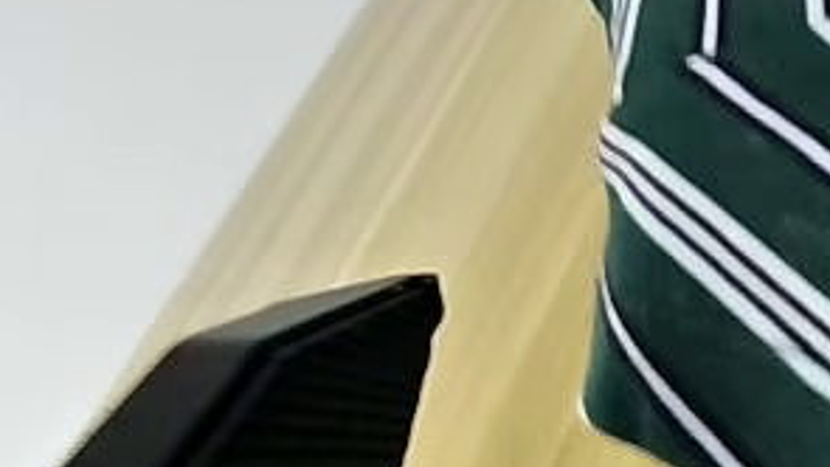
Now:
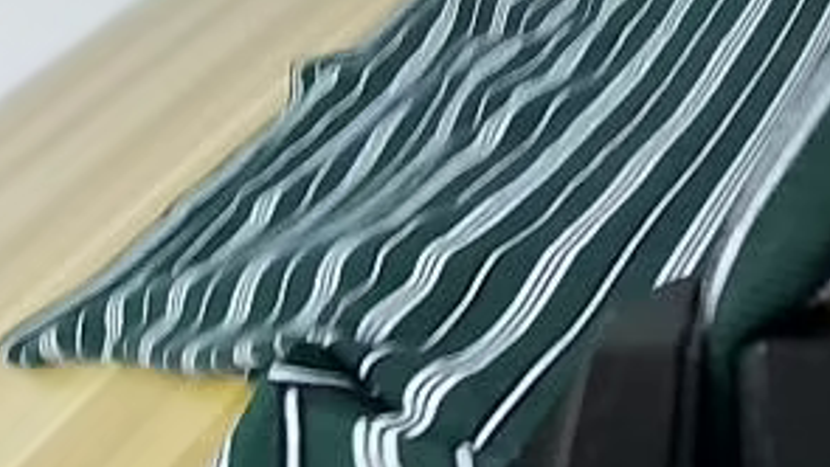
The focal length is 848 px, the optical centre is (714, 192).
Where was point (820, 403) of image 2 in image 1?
on the gripper
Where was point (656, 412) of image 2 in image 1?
on the gripper
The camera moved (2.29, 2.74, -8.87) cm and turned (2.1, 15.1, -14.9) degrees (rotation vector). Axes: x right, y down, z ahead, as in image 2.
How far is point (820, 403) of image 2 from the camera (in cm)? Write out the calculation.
Same point in image 1: it moves with the camera, so can't triangulate
Estimated depth: about 7.0 cm
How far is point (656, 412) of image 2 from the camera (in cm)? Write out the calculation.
Same point in image 1: it moves with the camera, so can't triangulate
Estimated depth: about 7.0 cm
